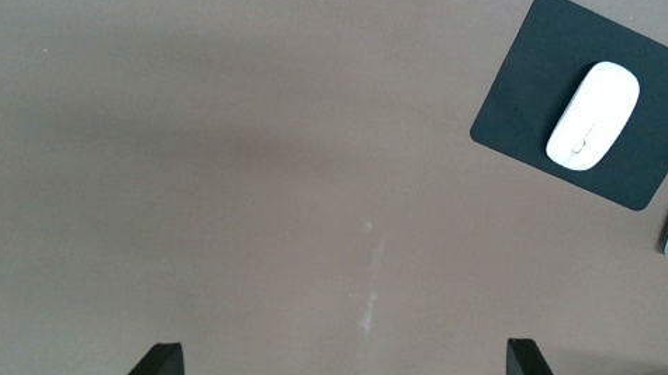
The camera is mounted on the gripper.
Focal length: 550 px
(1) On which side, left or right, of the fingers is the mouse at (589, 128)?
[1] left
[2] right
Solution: [2] right
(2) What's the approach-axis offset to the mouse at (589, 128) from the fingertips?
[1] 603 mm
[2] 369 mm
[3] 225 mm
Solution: [2] 369 mm
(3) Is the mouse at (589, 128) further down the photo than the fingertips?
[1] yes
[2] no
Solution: [2] no
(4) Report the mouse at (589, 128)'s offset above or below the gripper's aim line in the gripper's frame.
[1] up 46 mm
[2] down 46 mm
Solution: [1] up 46 mm
